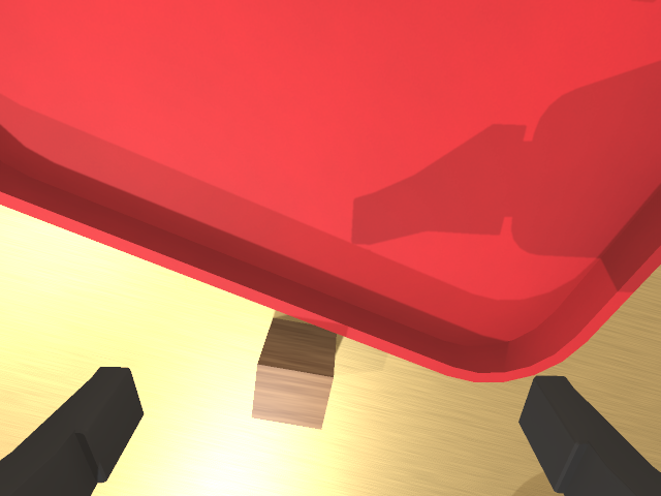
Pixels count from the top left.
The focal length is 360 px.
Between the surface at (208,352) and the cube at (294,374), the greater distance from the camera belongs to the surface at (208,352).
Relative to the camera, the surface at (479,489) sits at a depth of 232 millimetres.
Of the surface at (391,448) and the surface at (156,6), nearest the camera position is the surface at (156,6).
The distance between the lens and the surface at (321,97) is 136 millimetres.
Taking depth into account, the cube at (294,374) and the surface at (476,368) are 83 millimetres apart.
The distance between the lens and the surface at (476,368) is 167 millimetres.
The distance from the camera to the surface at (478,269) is 163 millimetres.
